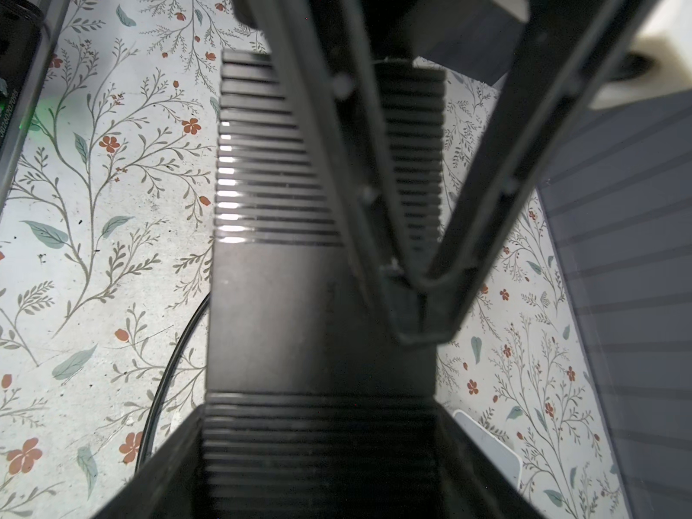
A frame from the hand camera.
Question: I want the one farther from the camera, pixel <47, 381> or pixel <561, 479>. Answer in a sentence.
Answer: That would be pixel <561, 479>.

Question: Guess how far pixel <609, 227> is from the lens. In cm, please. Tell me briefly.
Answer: 51.1 centimetres or so.

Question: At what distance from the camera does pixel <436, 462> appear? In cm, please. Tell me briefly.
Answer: Depth: 8.4 centimetres.

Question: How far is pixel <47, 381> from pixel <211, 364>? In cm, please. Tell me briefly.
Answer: Around 22.4 centimetres, point to point.

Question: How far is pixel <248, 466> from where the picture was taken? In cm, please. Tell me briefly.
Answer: Approximately 7.6 centimetres.

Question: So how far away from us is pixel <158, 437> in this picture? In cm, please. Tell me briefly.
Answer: About 21.6 centimetres.

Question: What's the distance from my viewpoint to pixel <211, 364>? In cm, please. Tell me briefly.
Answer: Roughly 7.5 centimetres from the viewpoint.

